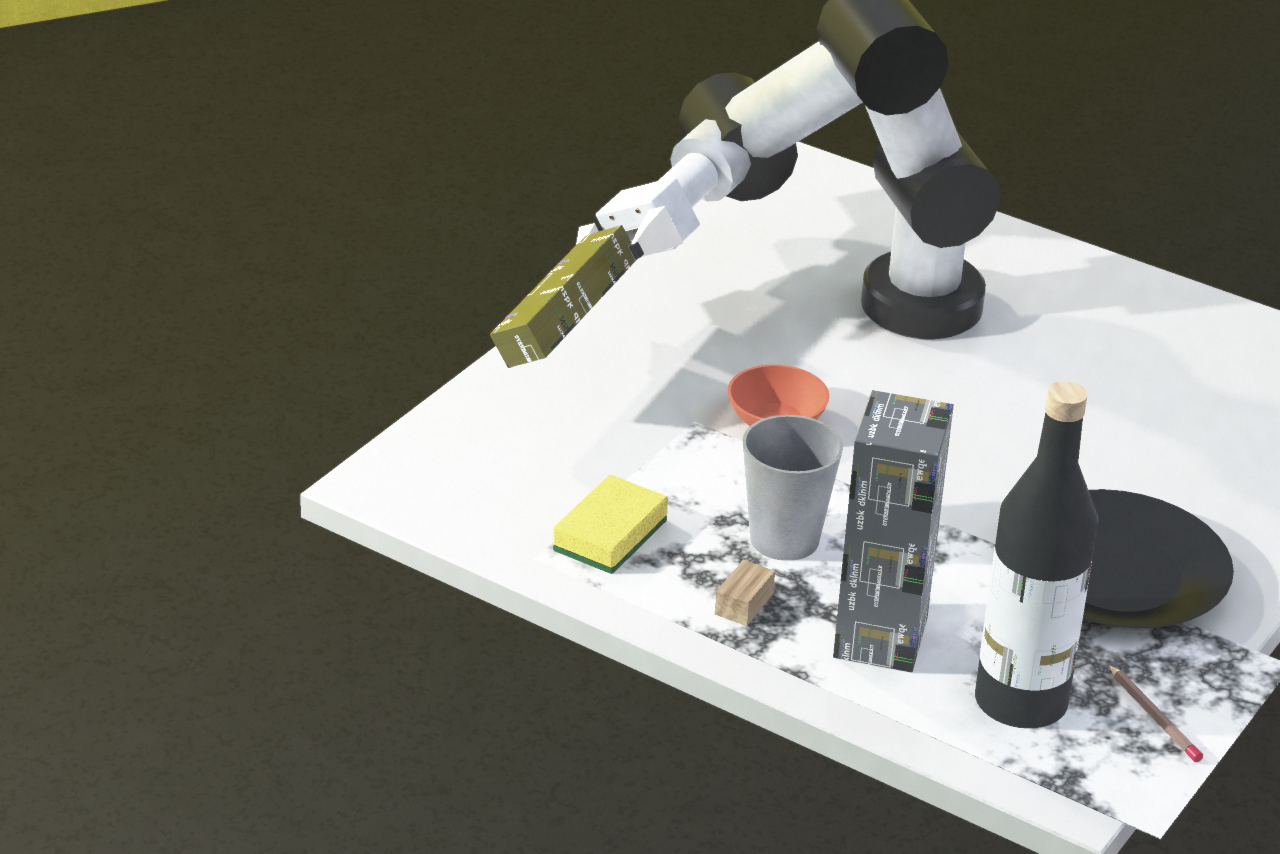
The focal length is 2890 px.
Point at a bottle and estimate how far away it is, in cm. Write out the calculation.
Position in the image: (1040, 576)
Edges: (995, 546), (1091, 562)
Size in pixels = √((1091 − 995)² + (562 − 546)²) = 97 px
Physical size ≈ 7.5 cm
Depth = focal length × physical size ÷ size in pixels = 2890 × 7.5 ÷ 97 = 223.5 cm
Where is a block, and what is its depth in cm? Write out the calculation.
Position in the image: (744, 592)
Edges: (724, 617), (765, 567)
Size in pixels = √((765 − 724)² + (617 − 567)²) = 65 px
Physical size ≈ 5.7 cm
Depth = focal length × physical size ÷ size in pixels = 2890 × 5.7 ÷ 65 = 253.4 cm
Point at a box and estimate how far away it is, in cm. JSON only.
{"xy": [563, 297], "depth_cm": 259.3}
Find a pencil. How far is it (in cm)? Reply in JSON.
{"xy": [1157, 715], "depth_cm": 232.3}
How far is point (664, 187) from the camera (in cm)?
269.7
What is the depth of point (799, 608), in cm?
243.0
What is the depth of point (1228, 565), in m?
2.47
